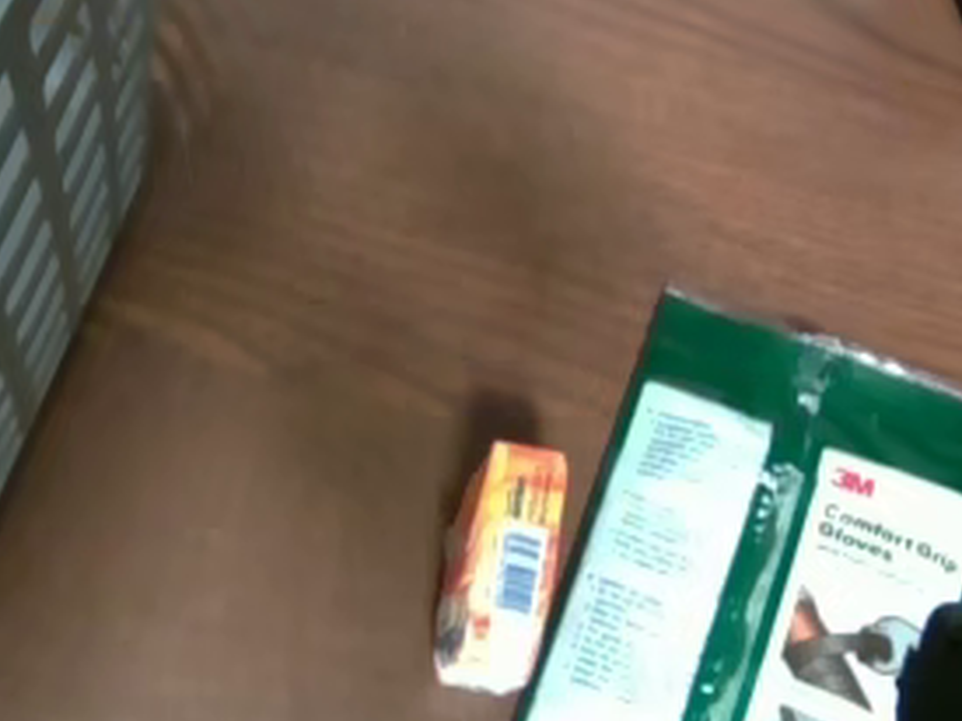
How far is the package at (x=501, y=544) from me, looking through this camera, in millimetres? 363
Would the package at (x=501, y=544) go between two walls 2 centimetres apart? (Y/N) N
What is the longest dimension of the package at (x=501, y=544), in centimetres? 7.7
